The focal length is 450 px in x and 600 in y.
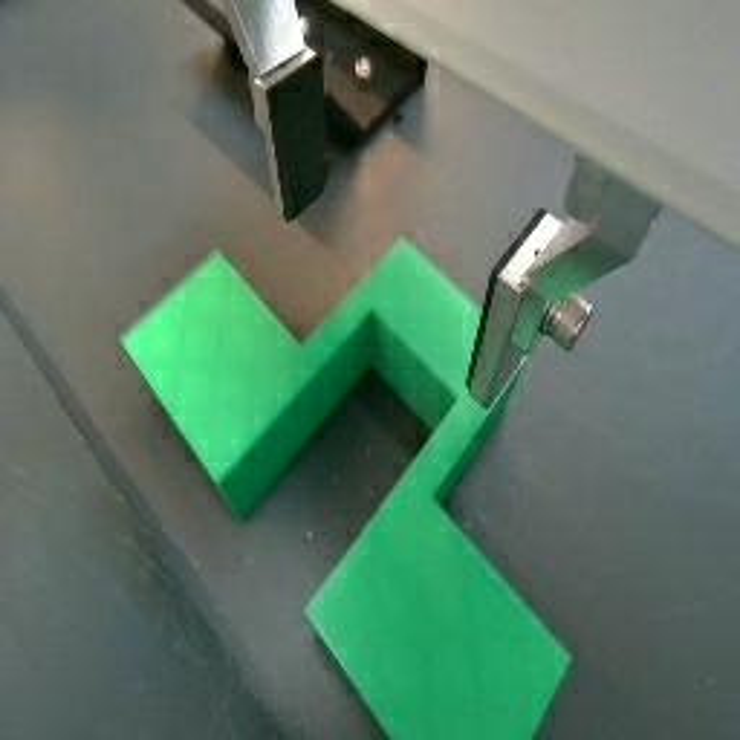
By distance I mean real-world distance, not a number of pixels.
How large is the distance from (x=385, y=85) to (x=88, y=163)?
17.0 centimetres

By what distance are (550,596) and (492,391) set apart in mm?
62

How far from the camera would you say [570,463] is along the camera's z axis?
0.579 ft

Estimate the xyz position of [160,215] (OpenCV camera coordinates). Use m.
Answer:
(-0.103, -0.059, 0.230)

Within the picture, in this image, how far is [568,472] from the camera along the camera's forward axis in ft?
0.575

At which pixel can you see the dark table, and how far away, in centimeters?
[119, 637], 13.2 centimeters

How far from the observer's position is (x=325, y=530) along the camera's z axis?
6.58 inches

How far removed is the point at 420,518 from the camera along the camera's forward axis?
0.139m

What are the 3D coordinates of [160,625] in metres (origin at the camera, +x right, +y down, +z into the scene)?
(-0.063, 0.060, 0.139)

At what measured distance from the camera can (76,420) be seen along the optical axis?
0.609ft

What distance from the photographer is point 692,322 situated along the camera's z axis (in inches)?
7.97

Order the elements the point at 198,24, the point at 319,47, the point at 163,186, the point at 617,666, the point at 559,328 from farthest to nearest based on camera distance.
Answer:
the point at 198,24
the point at 319,47
the point at 163,186
the point at 617,666
the point at 559,328

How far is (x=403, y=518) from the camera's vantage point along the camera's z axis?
0.455 ft

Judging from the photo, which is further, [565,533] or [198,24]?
[198,24]

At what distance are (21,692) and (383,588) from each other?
9.4 centimetres

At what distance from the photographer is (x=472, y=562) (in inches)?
5.25

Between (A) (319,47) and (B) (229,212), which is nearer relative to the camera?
(B) (229,212)

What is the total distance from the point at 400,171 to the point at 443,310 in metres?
0.097
